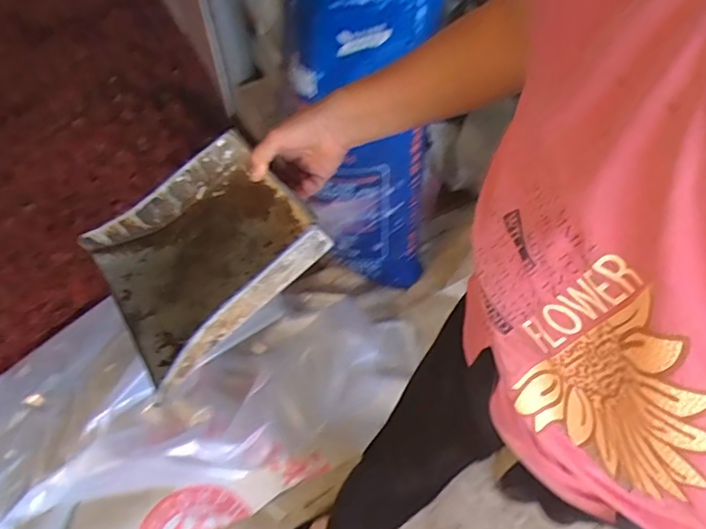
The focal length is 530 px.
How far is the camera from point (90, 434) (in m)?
1.119

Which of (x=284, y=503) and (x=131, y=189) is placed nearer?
(x=284, y=503)

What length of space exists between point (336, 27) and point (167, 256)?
1.631ft

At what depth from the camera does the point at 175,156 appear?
1.562 metres

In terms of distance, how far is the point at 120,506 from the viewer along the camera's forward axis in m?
1.119

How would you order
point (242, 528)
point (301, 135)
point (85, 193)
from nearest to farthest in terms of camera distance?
point (301, 135) → point (242, 528) → point (85, 193)

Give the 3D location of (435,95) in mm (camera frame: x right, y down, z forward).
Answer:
(76, -156, 489)

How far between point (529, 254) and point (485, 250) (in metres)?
0.046

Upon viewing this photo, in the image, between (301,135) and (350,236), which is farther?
(350,236)

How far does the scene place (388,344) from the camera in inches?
51.86

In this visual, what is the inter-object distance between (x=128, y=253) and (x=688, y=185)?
1.951 ft

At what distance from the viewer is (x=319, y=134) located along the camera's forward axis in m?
0.536

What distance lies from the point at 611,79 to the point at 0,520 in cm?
137.2

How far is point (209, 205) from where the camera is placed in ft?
2.108

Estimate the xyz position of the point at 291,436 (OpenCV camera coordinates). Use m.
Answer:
(-0.134, 0.371, 1.131)

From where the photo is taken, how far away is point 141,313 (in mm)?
587

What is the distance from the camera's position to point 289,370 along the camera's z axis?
1.203 m

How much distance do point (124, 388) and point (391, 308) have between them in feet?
2.226

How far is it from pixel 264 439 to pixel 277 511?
16.8cm

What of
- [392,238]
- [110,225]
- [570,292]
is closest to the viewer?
[570,292]

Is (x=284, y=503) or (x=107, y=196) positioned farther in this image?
(x=107, y=196)

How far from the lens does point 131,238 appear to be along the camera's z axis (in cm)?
64.6

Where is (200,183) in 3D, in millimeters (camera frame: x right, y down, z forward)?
(-189, -99, 644)
